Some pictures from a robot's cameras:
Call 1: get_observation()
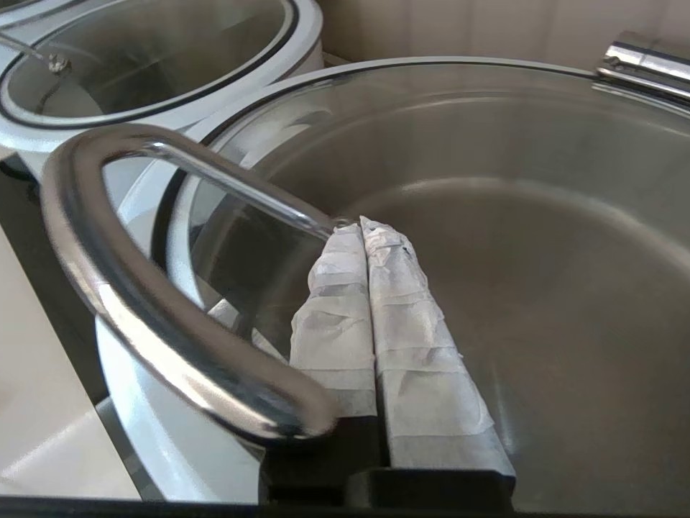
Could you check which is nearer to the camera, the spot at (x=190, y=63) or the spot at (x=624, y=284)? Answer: the spot at (x=624, y=284)
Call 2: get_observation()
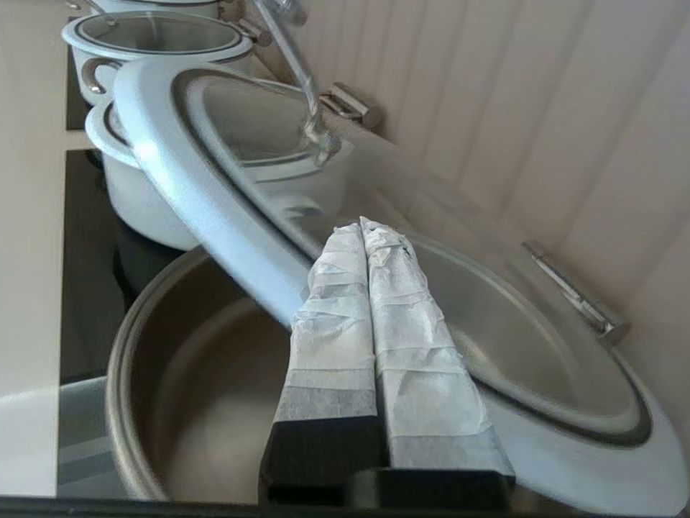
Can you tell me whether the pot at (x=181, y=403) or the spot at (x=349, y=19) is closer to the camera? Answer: the pot at (x=181, y=403)
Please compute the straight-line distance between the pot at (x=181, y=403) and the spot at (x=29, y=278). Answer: 10.2 inches
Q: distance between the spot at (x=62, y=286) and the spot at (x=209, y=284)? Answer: 7.9 inches
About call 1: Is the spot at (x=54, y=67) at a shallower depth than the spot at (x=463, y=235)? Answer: no
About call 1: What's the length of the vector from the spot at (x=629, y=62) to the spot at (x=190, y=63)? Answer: 17.4 inches
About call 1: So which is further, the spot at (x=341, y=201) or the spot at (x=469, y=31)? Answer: the spot at (x=469, y=31)
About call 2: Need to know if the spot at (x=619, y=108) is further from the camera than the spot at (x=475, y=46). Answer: no
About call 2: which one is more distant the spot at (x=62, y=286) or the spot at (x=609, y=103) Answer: the spot at (x=62, y=286)
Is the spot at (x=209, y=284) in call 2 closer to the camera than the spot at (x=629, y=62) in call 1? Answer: no
